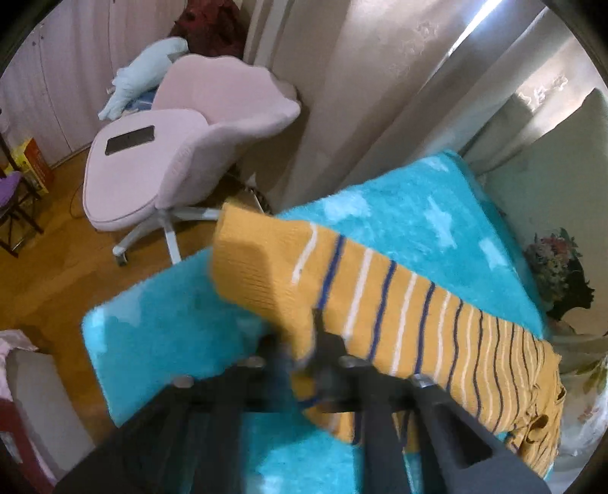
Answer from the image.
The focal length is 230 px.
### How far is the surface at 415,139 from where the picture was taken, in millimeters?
Close to 322 mm.

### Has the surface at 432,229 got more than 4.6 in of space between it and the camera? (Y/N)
Y

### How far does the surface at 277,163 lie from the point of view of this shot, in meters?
Roughly 0.703 m.

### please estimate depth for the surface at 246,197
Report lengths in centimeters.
I'd estimate 94.1 cm.

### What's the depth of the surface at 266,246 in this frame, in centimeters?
The depth is 12.0 cm.

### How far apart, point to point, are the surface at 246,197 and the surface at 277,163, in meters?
~0.288 m

